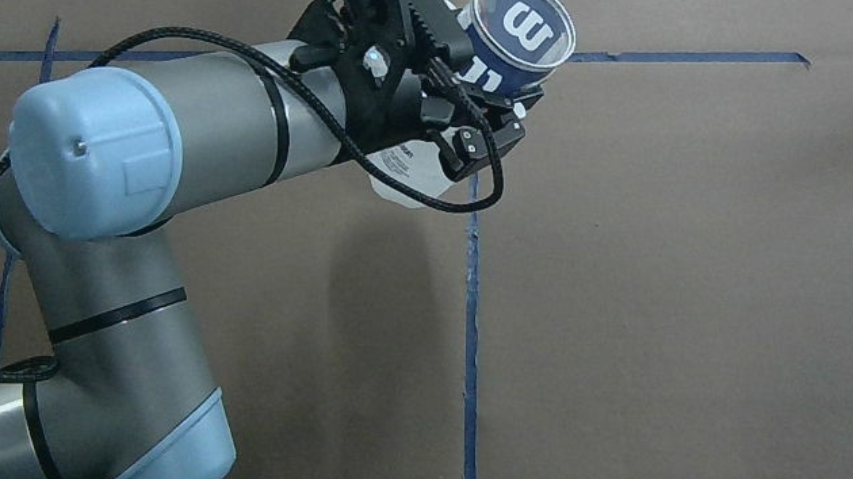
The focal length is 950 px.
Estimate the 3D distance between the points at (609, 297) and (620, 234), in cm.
5.7
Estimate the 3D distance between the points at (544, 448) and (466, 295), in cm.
14.3
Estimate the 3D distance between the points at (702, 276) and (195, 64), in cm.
50.3
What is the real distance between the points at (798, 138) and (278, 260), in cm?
48.1
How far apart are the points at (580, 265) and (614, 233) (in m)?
0.04
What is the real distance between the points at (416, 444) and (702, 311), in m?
0.27
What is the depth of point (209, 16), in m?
0.91
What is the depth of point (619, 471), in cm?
76.5
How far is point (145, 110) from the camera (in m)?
0.43
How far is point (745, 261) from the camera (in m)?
0.83
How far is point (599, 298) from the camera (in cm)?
81.7
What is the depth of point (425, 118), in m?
0.57
